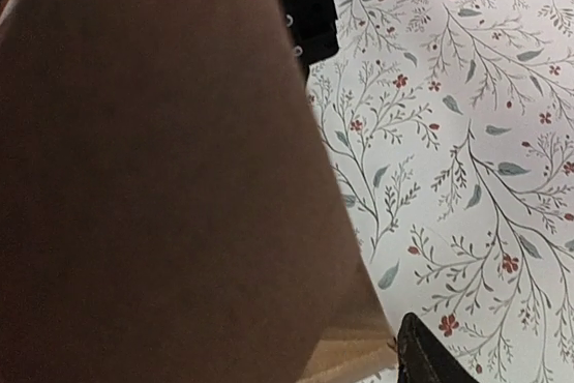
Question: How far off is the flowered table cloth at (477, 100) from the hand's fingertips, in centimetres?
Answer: 32.5 centimetres

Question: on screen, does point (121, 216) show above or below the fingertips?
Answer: above

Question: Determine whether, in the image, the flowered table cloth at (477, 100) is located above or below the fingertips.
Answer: above

